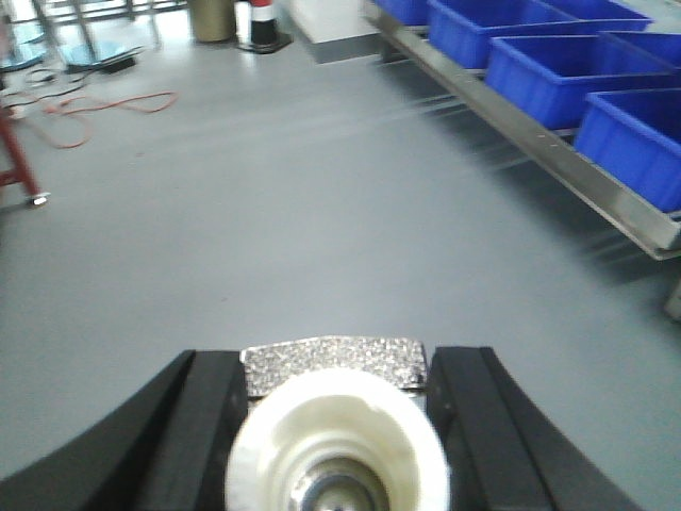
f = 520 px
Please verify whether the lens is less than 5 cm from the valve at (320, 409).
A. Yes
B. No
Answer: B
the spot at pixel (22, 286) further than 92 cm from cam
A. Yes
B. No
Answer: A
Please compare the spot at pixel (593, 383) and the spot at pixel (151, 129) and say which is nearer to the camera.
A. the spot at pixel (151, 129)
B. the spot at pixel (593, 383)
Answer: B
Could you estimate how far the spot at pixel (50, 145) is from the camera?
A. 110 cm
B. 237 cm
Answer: B
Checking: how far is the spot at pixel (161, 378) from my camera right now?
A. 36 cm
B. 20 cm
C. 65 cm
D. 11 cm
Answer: D
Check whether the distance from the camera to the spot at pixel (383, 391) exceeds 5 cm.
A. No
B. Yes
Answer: B
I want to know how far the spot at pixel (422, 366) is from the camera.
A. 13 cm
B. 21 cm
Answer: A
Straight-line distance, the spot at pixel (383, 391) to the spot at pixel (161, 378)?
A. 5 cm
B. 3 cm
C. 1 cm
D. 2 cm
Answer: A
